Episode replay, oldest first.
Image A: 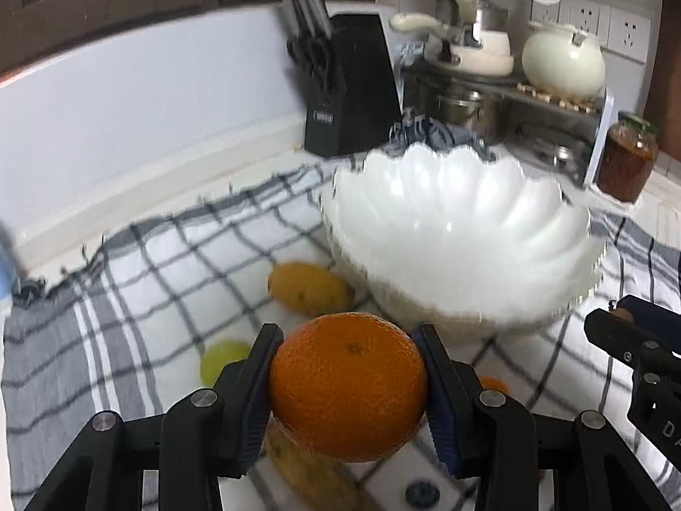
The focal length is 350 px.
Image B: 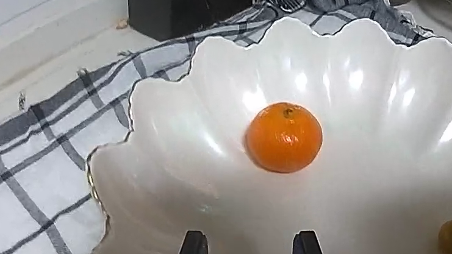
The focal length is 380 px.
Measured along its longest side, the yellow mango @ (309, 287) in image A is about 3.1 inches.
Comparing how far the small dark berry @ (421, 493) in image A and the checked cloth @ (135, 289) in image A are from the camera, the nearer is the small dark berry.
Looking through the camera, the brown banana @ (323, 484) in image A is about 6.7 inches away.
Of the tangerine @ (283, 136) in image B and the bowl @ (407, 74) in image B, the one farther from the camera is the bowl.
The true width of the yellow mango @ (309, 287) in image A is 1.8 inches.
